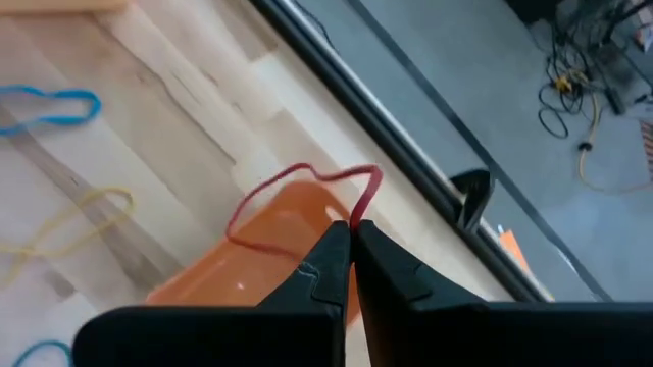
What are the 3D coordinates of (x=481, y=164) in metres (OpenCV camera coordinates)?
(0.768, -0.078, 1.628)

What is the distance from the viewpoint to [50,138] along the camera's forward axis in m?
0.244

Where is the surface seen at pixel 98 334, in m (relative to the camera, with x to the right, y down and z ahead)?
(-0.023, 0.016, 0.034)

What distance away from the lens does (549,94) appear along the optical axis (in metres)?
2.022

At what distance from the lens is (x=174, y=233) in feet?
0.843

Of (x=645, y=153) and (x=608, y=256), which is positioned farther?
(x=645, y=153)

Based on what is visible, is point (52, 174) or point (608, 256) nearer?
point (52, 174)

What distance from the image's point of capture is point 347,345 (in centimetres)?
28.1

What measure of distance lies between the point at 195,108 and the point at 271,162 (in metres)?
0.082

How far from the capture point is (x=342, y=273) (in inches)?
2.77

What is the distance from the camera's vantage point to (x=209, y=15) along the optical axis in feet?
1.057

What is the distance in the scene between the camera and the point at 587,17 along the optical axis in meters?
2.230

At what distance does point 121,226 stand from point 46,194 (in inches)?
2.14

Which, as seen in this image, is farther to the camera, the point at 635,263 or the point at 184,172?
the point at 635,263

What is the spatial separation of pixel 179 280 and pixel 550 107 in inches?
92.48

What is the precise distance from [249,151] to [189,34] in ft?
0.414

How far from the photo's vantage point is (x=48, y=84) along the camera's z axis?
25.3 cm
